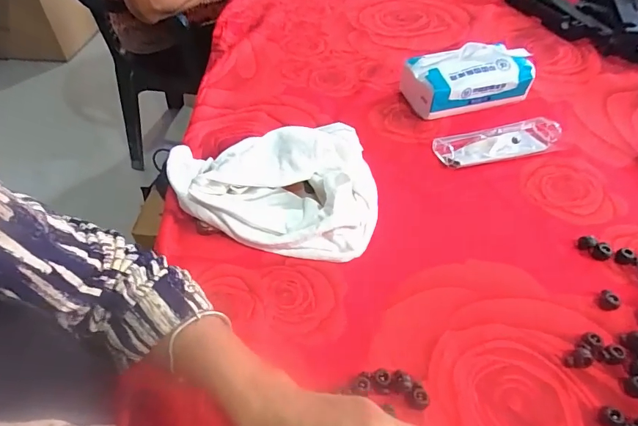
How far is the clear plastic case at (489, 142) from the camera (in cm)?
52.0
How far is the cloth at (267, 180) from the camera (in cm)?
44.9
